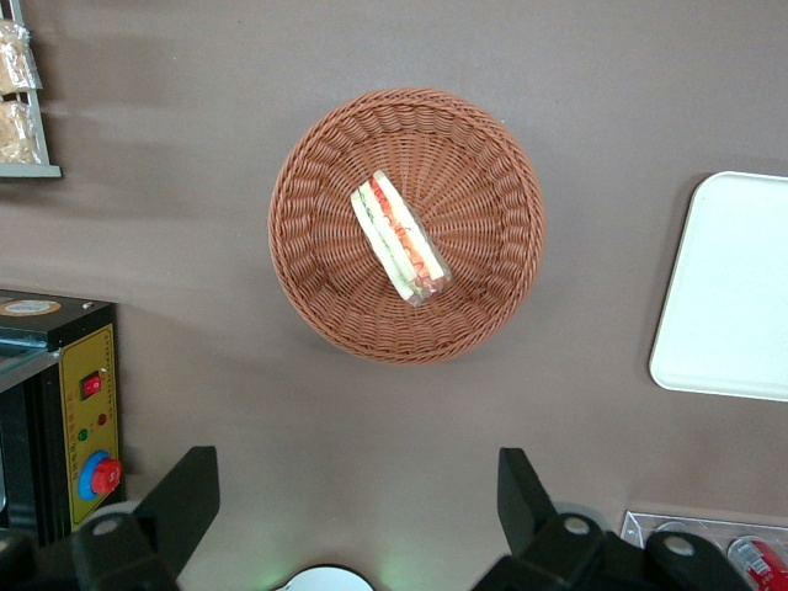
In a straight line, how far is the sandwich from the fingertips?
32.4 cm.
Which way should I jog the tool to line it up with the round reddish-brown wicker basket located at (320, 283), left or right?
Looks like left.
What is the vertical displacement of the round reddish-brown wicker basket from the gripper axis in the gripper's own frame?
Nudge it 0.7 cm up.
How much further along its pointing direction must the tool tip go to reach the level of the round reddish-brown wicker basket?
40.6 cm ahead.
